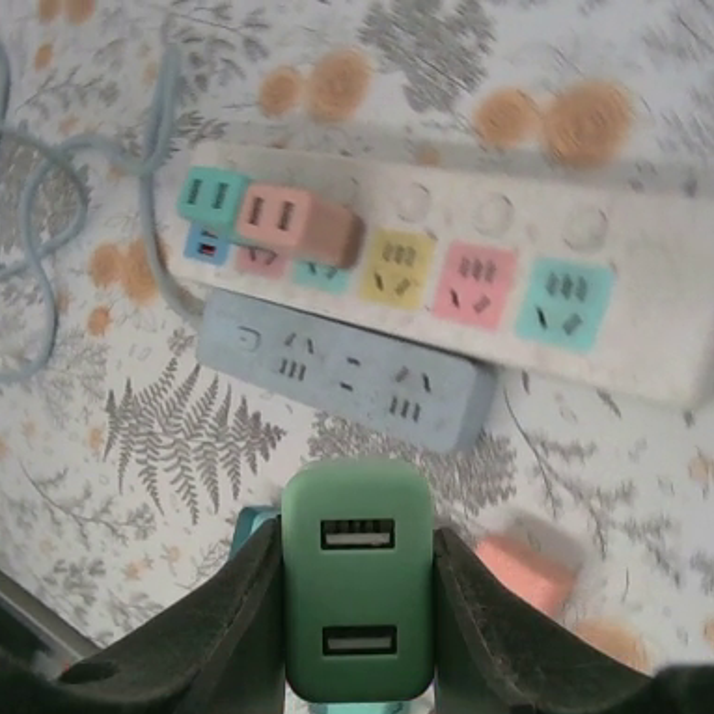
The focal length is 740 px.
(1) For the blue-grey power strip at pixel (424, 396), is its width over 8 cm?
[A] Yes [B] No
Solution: B
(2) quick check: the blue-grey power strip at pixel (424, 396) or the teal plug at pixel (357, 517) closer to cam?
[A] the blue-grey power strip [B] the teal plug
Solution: B
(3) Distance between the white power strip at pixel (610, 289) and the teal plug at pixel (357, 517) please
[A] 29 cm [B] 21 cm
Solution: B
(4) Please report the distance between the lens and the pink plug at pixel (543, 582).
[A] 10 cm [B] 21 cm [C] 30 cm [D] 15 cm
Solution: C
